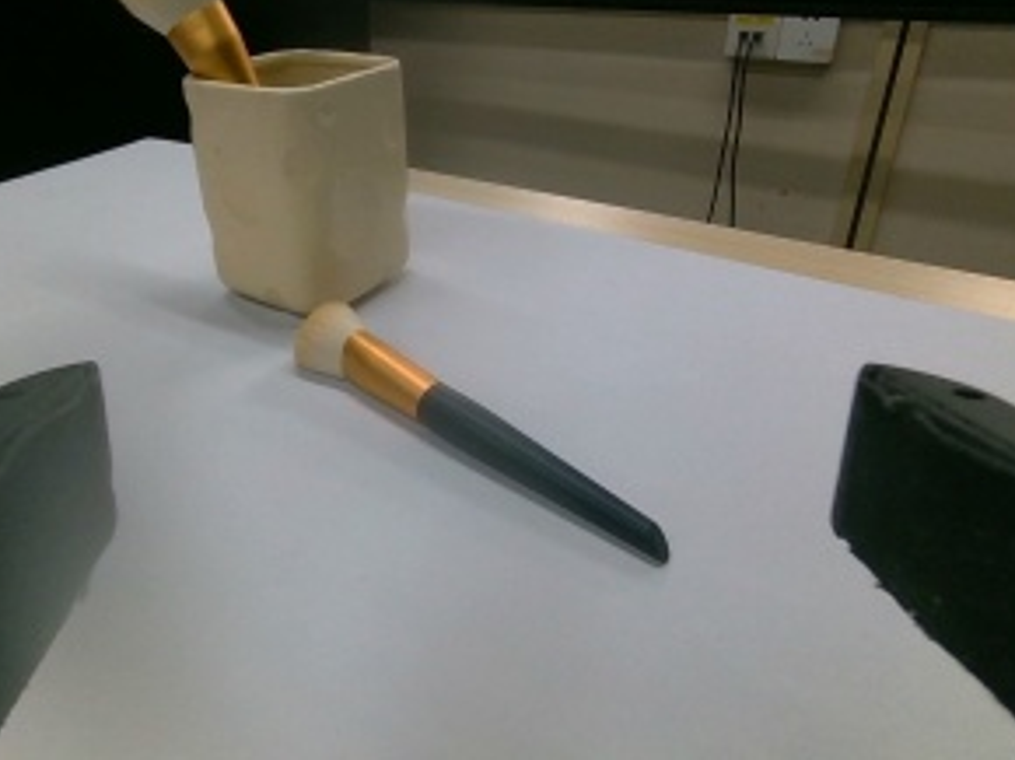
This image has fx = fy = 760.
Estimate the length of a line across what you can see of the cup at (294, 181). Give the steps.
True size ≈ 9.5 cm
Opposite edges: (205, 197), (405, 162)
Size in the image = √((405 - 205)² + (197 - 162)²) = 203 px
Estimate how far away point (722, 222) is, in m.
1.48
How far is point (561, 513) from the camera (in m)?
0.24
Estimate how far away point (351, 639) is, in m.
0.20
